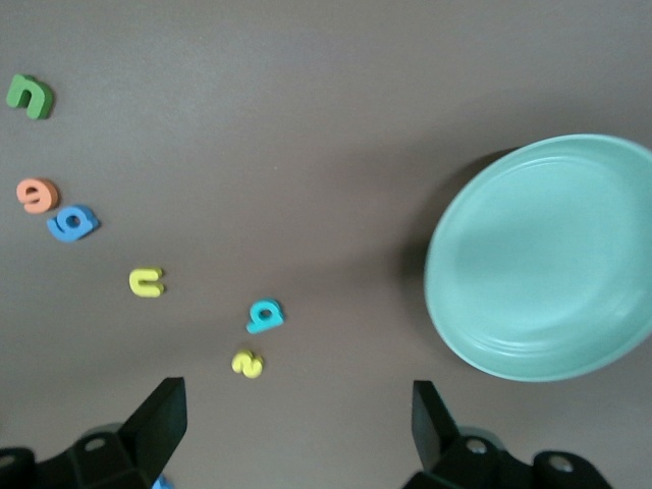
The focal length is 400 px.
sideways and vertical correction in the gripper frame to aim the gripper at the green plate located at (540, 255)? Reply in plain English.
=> To line the gripper up with the green plate located at (540, 255) in its own frame, it should move 18.1 cm to the right and 3.5 cm up.
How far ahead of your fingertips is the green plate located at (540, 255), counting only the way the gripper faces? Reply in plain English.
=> Projected onto the approach axis, the distance from the fingertips to the green plate located at (540, 255) comes to 15.2 cm.
